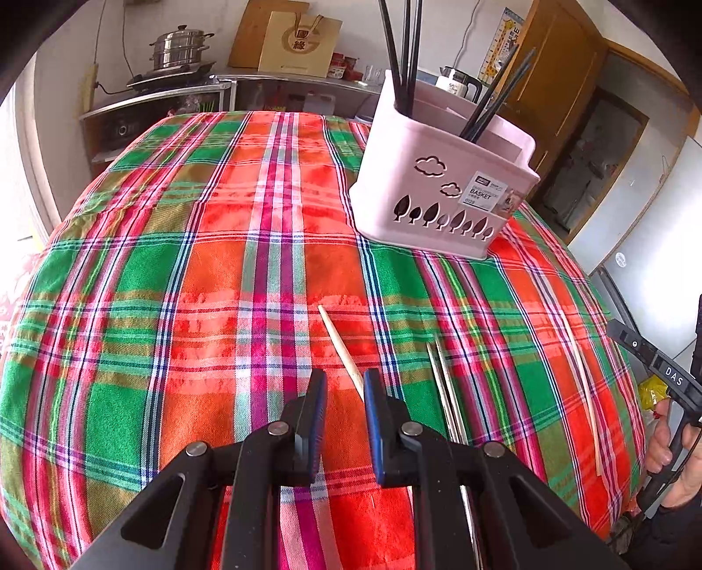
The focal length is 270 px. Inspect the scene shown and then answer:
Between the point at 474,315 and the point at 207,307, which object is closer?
the point at 207,307

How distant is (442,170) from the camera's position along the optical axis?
178mm

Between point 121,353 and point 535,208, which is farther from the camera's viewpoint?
point 535,208

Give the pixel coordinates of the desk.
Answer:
[175, 262]

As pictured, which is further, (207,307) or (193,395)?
(207,307)

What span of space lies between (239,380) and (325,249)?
11.5 cm

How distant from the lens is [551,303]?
0.838 ft

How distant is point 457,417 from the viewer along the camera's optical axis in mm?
146

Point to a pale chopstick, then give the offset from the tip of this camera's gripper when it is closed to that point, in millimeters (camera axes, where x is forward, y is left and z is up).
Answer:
(340, 346), offset (26, 4, 12)

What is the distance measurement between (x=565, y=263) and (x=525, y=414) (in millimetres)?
328

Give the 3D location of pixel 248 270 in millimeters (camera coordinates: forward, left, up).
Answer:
(173, 67, 25)

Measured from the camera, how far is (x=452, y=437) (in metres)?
0.14

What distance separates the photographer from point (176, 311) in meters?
0.14

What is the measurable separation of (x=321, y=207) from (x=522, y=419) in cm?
24.6

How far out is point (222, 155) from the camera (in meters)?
0.26

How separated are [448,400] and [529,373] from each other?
9.6 centimetres

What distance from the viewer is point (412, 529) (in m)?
0.10

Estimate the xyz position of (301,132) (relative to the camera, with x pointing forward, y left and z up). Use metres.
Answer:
(0.357, 0.073, 0.276)

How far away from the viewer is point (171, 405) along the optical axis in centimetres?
11.2
